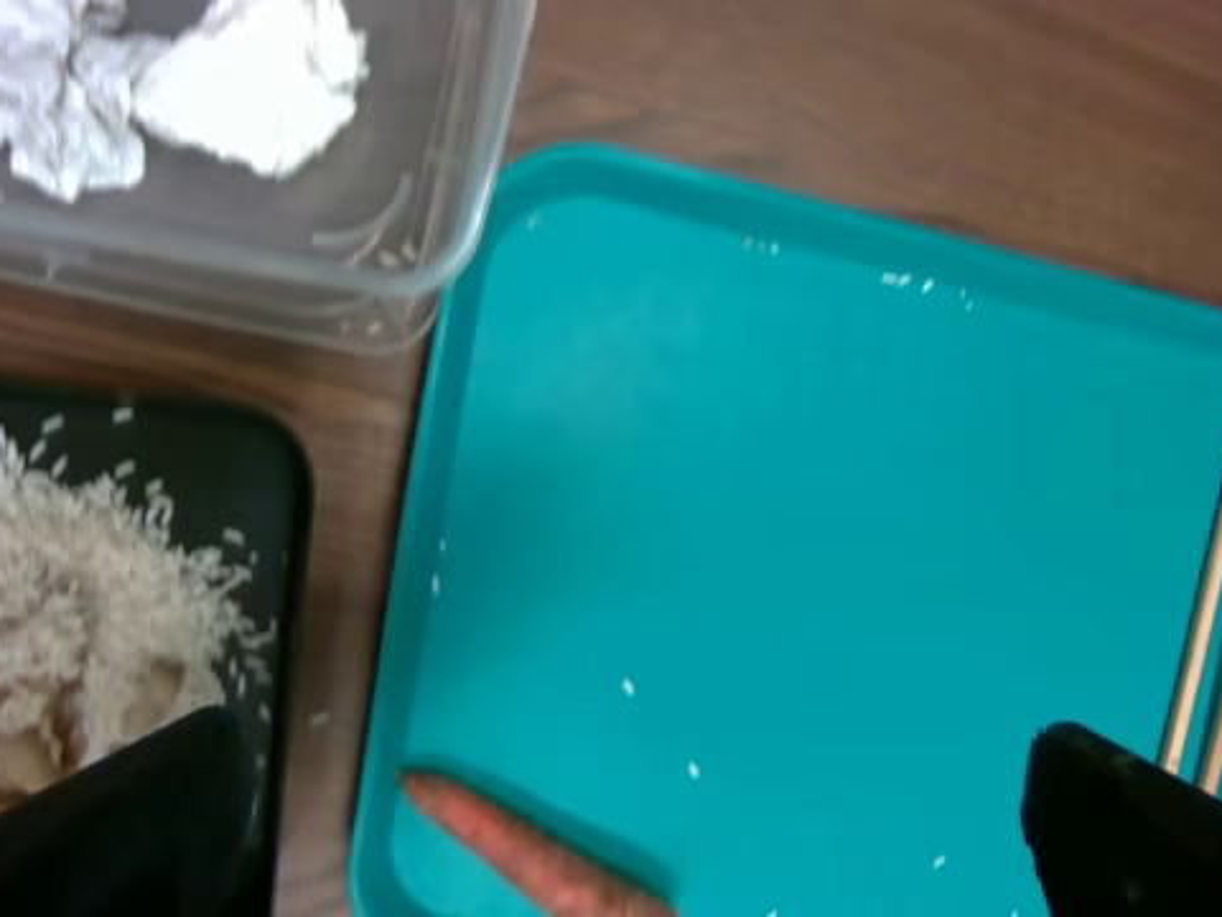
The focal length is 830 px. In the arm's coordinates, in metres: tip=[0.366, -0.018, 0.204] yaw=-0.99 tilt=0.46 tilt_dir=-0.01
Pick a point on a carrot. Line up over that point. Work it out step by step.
Carrot: at (551, 874)
Going straight down, the gripper lands at: (483, 509)
Gap right in the image ~ 0.022 m
Gap up in the image ~ -0.129 m
Image right, in the arm's axes = (cos(yaw), sin(yaw)) = (cos(-0.99), sin(-0.99)) = (0.549, -0.836)
Image up, in the arm's axes = (-sin(yaw), cos(yaw)) = (0.836, 0.549)
Move = gap right * image right + gap up * image up = 0.022 * (0.549, -0.836) + (-0.129) * (0.836, 0.549) = (-0.096, -0.089) m
New position = tip + move = (0.366, -0.018) + (-0.096, -0.089) = (0.270, -0.107) m
Length of the move = sqrt((-0.096)**2 + (-0.089)**2) = 0.131 m
Lined up to begin with (within 0.02 m)? 0.131 >= 0.02, so no
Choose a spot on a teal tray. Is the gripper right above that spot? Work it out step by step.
Teal tray: at (828, 441)
Going straight down, the gripper lands at: (483, 509)
Gap right in the image ~ 0.134 m
Gap up in the image ~ 0.024 m
Image right, in the arm's axes = (cos(yaw), sin(yaw)) = (cos(-0.99), sin(-0.99)) = (0.549, -0.836)
Image up, in the arm's axes = (-sin(yaw), cos(yaw)) = (0.836, 0.549)
Move = gap right * image right + gap up * image up = 0.134 * (0.549, -0.836) + 0.024 * (0.836, 0.549) = (0.094, -0.099) m
New position = tip + move = (0.366, -0.018) + (0.094, -0.099) = (0.460, -0.117) m
Length of the move = sqrt(0.094**2 + (-0.099)**2) = 0.137 m
Lined up (within 0.02 m)? 0.137 >= 0.02, so no
